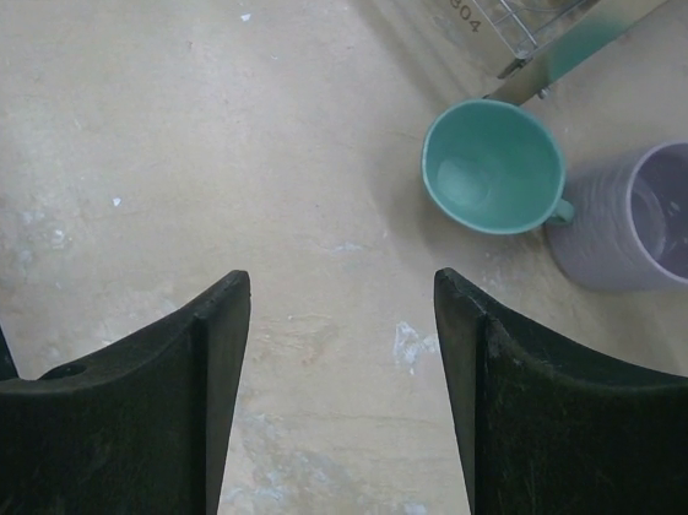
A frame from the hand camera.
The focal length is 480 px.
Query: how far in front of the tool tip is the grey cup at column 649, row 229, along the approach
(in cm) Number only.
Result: 14.9
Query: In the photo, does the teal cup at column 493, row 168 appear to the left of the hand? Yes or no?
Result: No.
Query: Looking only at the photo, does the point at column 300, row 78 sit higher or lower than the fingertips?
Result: Higher.
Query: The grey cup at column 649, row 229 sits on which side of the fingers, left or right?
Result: right
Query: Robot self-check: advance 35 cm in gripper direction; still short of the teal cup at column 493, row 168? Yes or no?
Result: No.
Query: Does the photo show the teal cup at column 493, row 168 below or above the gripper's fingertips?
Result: Above.
